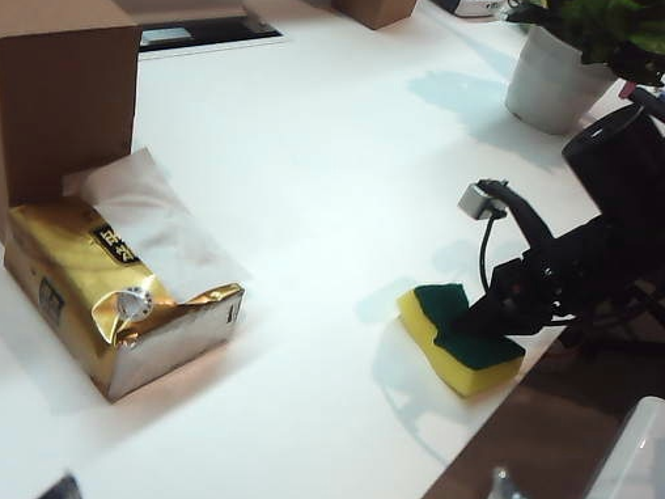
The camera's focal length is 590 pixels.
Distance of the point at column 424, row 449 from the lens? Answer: 42.7 centimeters
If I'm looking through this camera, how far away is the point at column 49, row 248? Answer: 38.5 centimeters
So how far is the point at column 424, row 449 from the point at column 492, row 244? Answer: 29.7 centimeters
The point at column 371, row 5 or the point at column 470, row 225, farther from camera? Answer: the point at column 371, row 5
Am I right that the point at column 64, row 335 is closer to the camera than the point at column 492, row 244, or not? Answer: yep
